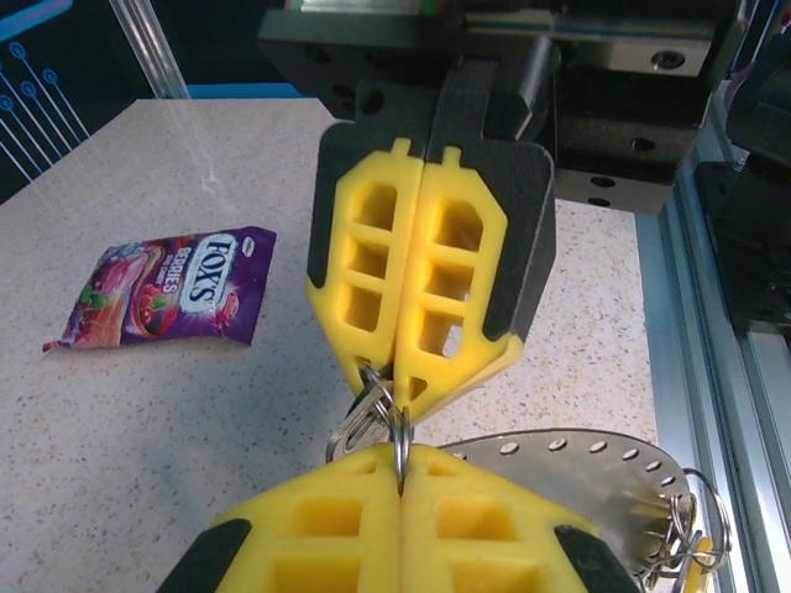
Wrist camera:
The sweet packet at (173,290) sits 342 millimeters from the gripper's fingertips.
